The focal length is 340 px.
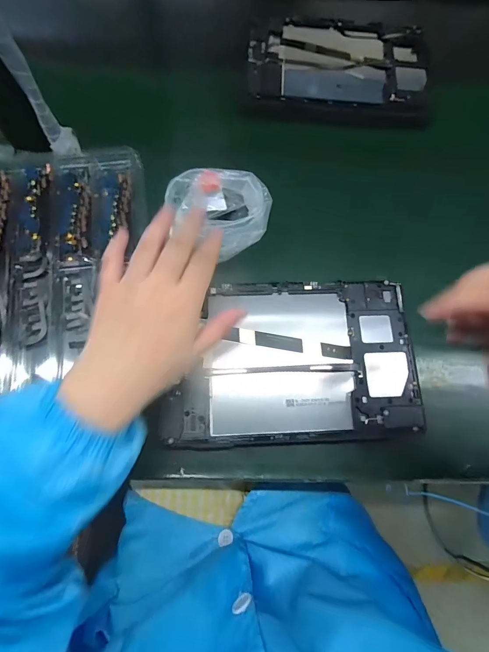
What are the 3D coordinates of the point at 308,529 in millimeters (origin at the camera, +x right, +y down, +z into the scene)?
(78, 247, 412)

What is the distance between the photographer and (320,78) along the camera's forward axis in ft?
1.416

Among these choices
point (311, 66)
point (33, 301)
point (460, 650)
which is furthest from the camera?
point (460, 650)

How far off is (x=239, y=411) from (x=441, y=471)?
0.211 metres

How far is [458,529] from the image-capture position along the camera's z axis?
919 mm

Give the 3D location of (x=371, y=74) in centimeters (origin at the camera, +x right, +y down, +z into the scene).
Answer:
(16.5, -32.7, 44.1)

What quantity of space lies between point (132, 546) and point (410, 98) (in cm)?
65.3

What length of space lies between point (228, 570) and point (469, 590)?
67.4cm

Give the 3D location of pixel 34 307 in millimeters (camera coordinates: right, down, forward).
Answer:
(-212, -19, 342)

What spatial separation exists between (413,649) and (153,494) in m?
0.303

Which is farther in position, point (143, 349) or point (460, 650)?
point (460, 650)

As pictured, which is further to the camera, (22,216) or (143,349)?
(22,216)

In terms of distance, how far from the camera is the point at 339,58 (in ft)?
1.462

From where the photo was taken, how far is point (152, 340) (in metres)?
0.222

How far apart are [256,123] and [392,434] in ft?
1.296

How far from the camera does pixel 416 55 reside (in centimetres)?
45.7

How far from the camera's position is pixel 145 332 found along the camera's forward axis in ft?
0.728

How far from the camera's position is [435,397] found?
1.132 ft

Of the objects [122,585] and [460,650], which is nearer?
[122,585]

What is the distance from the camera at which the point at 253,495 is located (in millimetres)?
431

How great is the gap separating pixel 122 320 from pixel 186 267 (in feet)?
0.199

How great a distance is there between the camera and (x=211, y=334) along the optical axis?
0.833ft

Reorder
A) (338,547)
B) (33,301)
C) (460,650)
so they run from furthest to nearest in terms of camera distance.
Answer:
(460,650), (338,547), (33,301)
